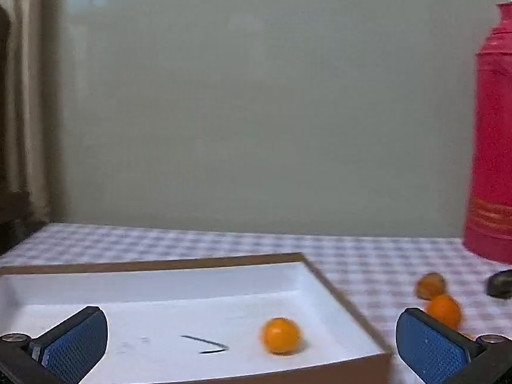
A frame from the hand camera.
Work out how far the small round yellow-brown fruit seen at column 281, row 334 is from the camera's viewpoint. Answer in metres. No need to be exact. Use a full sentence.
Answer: From the viewpoint of this photo, the small round yellow-brown fruit seen at column 281, row 334 is 0.35 metres away.
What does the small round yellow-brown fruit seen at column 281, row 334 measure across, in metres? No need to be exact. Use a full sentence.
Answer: Edge to edge, the small round yellow-brown fruit seen at column 281, row 334 spans 0.03 metres.
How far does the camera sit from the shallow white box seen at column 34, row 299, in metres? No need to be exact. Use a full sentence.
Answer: Seen from the camera, the shallow white box seen at column 34, row 299 lies at a depth of 0.41 metres.
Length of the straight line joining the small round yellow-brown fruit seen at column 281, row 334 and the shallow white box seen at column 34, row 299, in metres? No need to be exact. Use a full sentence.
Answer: The small round yellow-brown fruit seen at column 281, row 334 and the shallow white box seen at column 34, row 299 are 0.26 metres apart.
